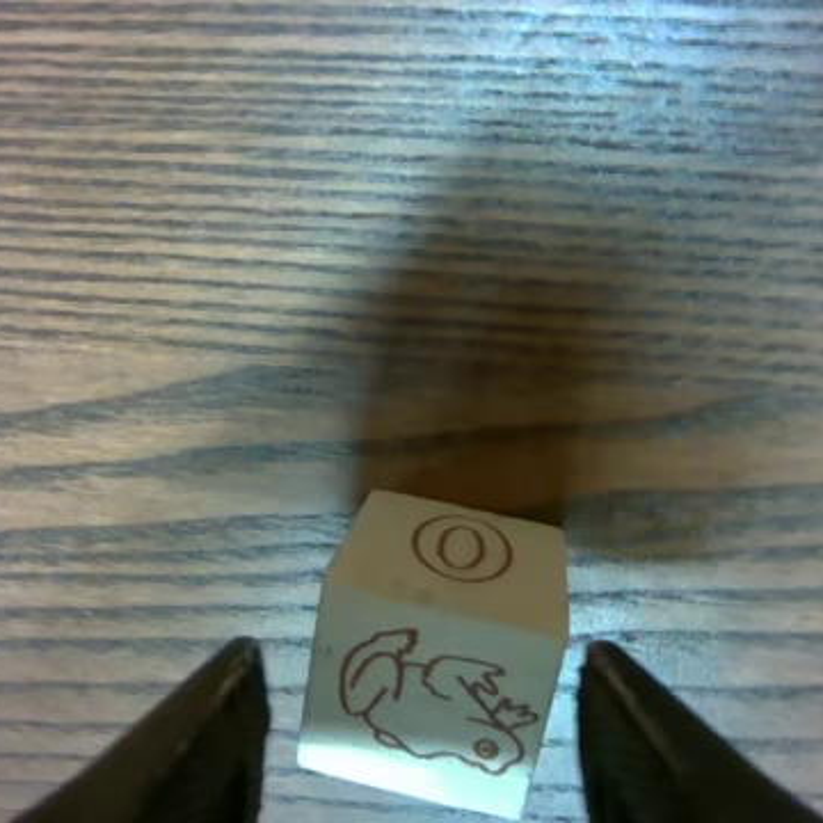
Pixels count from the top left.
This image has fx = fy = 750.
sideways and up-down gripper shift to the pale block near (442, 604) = right: 0.1in, up: 0.4in
